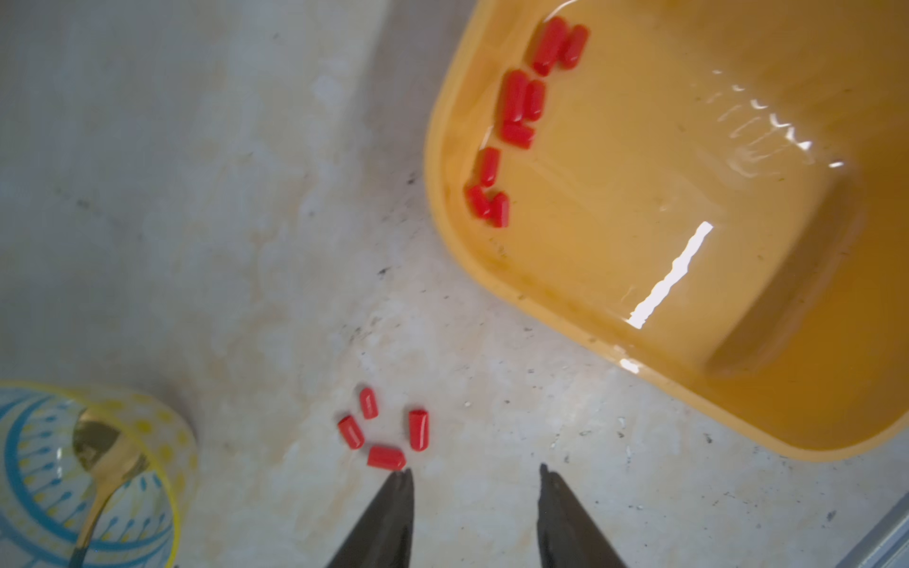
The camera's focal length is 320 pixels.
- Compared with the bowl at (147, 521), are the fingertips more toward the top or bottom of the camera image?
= Top
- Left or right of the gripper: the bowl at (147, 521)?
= left
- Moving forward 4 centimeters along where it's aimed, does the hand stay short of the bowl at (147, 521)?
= Yes
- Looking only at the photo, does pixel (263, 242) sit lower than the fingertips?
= No
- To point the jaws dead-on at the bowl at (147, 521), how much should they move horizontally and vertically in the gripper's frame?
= Left: 19.2 centimeters / down: 11.1 centimeters
